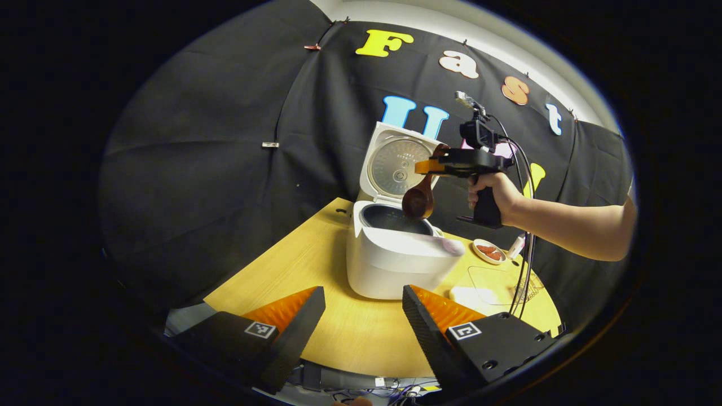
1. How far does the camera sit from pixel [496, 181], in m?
Looks like 0.226 meters.
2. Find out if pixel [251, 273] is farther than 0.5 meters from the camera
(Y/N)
N
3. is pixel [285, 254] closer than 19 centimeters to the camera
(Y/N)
N
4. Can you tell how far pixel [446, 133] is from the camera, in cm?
I'd say 72.8 centimeters.
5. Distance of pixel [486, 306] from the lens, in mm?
Close to 335 millimeters.
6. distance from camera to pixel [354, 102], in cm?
Estimated at 75.5 centimeters.
